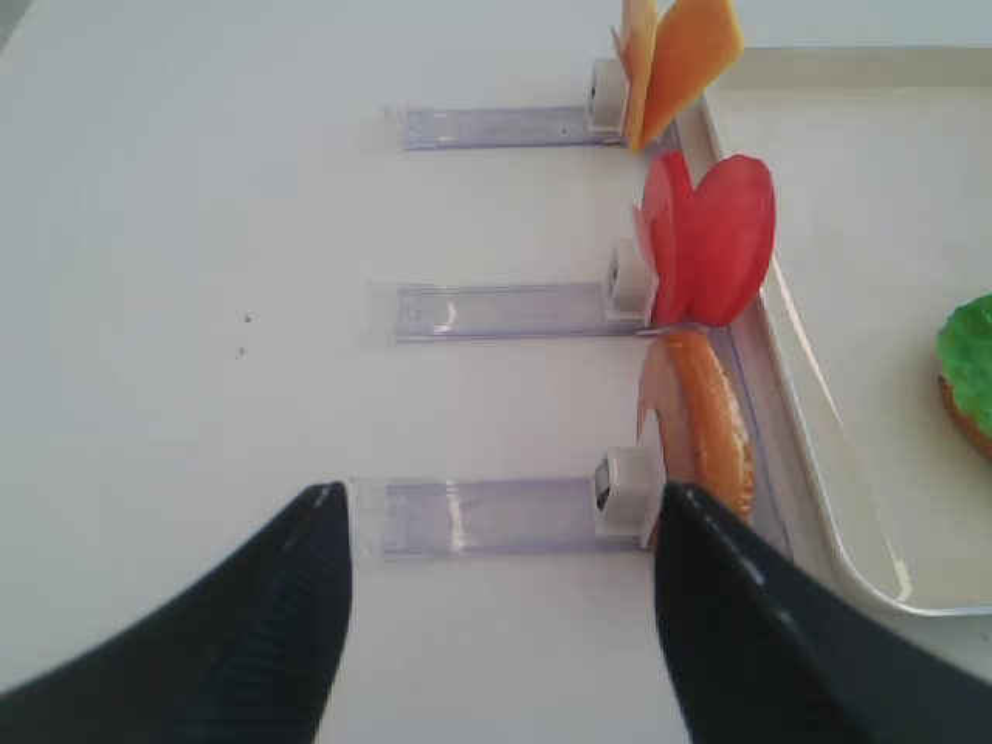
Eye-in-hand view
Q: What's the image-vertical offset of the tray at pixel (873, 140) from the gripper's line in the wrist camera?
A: Up by 12 millimeters.
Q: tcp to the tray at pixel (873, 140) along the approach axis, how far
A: Approximately 382 millimeters.
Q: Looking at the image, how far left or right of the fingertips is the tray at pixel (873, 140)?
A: Right by 236 millimeters.
